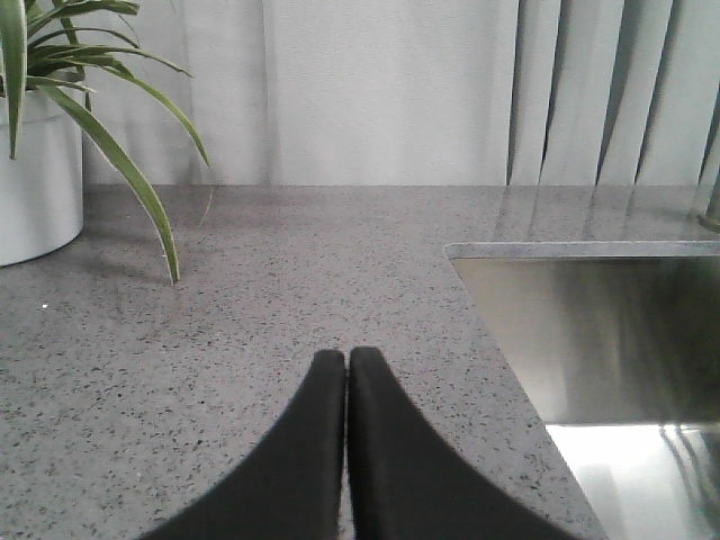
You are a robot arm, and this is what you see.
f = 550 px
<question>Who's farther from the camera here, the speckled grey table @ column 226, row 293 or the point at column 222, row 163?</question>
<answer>the point at column 222, row 163</answer>
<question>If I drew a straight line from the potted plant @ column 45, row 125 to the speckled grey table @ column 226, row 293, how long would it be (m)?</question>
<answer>0.204 meters</answer>
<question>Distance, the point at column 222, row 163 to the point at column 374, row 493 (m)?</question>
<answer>0.617 meters</answer>
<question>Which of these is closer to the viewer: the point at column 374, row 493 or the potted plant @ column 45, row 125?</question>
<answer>the point at column 374, row 493</answer>
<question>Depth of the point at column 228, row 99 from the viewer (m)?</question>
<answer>0.625 meters</answer>
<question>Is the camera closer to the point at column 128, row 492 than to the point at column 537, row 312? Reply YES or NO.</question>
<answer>YES</answer>
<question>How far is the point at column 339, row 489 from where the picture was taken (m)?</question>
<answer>0.070 meters</answer>
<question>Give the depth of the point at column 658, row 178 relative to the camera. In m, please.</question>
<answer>0.676 meters</answer>
